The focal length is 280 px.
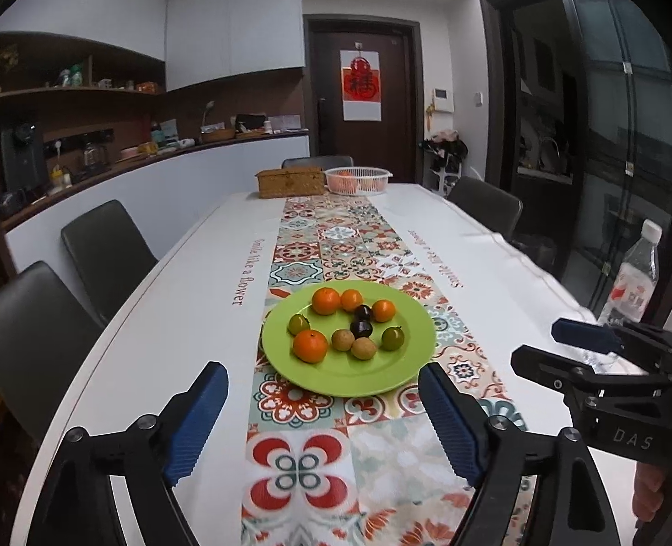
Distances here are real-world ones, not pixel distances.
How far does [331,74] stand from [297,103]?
0.458m

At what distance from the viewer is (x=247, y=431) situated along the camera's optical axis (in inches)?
9.39

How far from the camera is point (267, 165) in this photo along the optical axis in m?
1.863

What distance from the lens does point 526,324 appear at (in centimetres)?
36.7

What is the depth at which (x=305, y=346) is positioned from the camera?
303mm

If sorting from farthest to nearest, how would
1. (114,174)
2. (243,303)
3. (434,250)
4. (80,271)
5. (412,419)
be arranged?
(114,174), (80,271), (434,250), (243,303), (412,419)

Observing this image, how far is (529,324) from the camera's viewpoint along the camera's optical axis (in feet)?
1.204

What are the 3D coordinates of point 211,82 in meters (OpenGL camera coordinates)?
(-0.876, 1.409, -1.564)

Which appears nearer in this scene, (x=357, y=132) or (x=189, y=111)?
(x=189, y=111)

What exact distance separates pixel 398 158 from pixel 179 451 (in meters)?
2.636

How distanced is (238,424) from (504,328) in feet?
1.246

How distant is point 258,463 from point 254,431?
0.038 metres

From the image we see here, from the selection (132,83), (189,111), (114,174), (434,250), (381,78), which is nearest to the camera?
(434,250)

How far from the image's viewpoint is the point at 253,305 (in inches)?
16.91

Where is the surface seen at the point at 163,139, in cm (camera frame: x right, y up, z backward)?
(-139.4, 112.7, -181.0)

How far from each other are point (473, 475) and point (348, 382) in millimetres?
227

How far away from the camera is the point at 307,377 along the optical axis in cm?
28.4

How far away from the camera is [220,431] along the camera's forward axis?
0.770ft

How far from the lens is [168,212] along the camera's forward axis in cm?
144.1

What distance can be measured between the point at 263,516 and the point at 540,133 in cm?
328.3

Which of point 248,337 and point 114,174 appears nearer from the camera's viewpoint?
point 248,337

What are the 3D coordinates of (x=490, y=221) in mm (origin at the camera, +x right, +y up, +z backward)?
(460, 159, -739)

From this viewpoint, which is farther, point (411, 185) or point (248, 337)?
point (411, 185)
